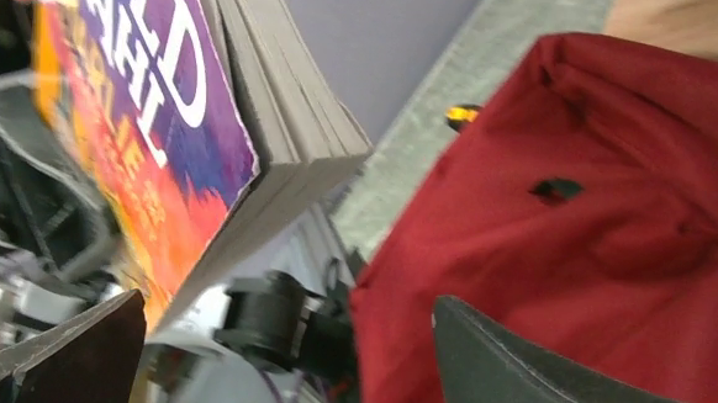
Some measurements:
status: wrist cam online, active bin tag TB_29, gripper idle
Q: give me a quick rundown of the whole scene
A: A thick book with a purple, red and orange cover is at the upper left, next to a rumpled red cloth on the right. A small yellow and black object sits on the grey-green surface by the cloth. Dark gripper fingers show at the bottom, with blurry black and grey clutter on the left.
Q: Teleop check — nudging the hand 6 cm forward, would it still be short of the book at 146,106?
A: No.
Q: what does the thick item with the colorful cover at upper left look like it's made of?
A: It looks like it's made of paper, with a glossy printed cover.
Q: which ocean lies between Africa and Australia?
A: The Indian Ocean lies between Africa and Australia.
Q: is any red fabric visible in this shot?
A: Yes, on the right side.
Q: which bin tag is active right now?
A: The active bin tag is TB_29.
